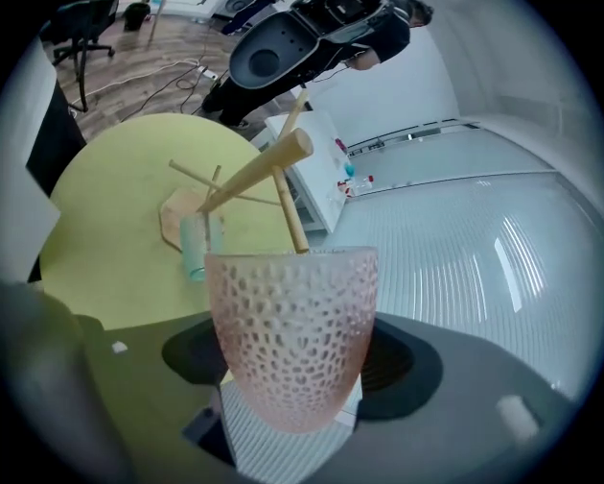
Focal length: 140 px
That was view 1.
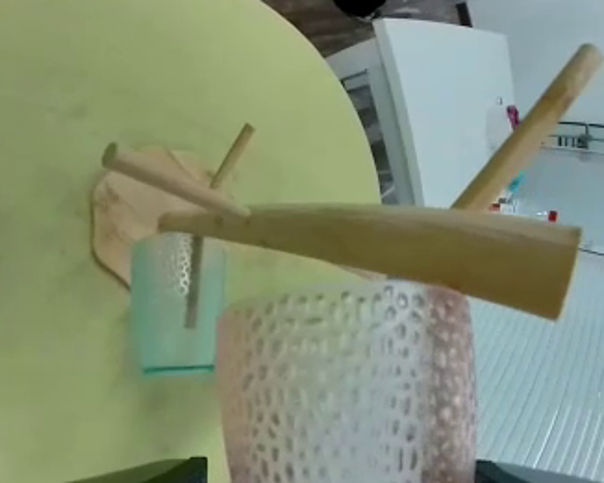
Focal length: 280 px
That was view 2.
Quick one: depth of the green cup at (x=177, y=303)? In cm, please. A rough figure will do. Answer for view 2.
19cm.

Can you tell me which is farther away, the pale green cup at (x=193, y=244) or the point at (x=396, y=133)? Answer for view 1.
The point at (x=396, y=133).

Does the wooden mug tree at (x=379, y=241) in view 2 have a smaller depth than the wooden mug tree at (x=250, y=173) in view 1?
Yes.

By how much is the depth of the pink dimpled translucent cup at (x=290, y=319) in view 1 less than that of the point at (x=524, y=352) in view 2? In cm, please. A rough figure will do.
42cm.

